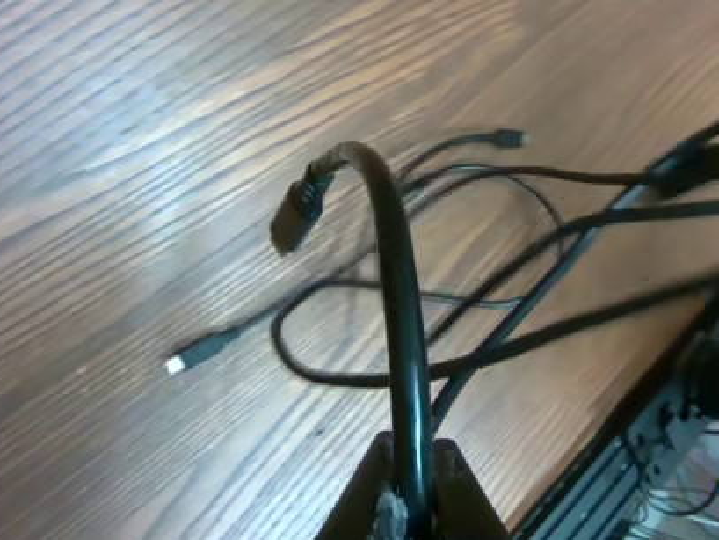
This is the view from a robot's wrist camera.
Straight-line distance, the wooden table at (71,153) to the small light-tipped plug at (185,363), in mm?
123 mm
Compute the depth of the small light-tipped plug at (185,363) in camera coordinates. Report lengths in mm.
330 mm
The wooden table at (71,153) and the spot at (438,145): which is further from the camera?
the spot at (438,145)
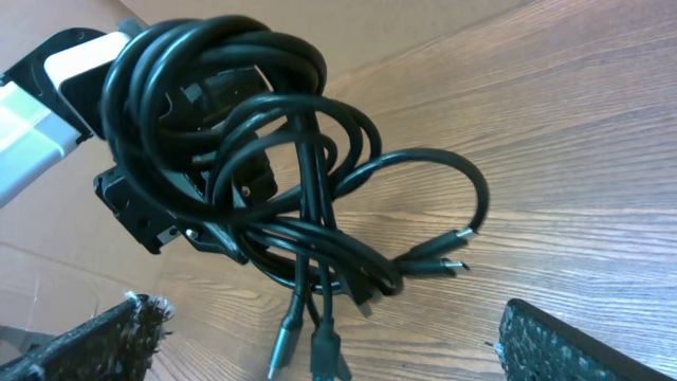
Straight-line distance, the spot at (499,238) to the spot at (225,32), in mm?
391 mm
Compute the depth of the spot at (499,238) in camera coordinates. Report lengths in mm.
403 mm
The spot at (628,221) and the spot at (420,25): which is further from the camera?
the spot at (420,25)
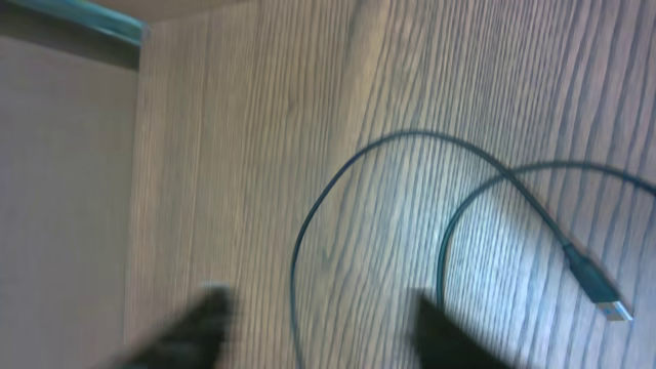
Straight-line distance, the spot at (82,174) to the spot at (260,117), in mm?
303 mm
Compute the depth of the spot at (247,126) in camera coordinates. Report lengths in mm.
372 mm
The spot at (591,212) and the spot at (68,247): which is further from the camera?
the spot at (68,247)
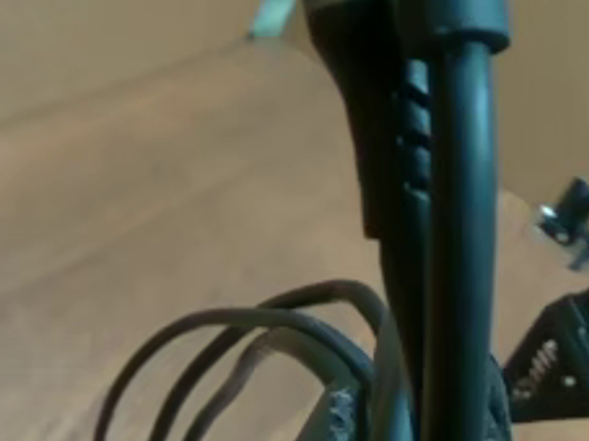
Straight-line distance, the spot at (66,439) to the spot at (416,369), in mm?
554 mm
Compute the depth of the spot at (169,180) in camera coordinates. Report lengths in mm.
851 mm
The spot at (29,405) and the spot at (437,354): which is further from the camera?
the spot at (29,405)
